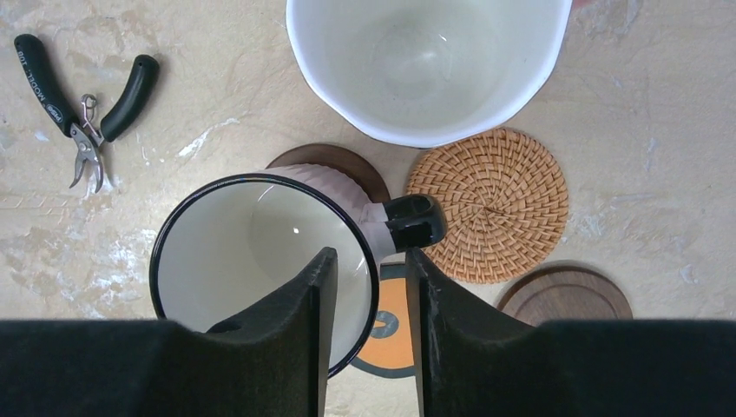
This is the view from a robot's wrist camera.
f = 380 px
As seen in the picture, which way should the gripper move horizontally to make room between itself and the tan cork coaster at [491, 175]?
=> left
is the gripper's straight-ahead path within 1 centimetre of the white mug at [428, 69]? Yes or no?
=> no
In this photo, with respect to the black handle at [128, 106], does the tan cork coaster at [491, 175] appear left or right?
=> right
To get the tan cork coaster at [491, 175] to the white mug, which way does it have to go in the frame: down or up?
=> up
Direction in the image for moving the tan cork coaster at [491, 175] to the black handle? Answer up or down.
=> up
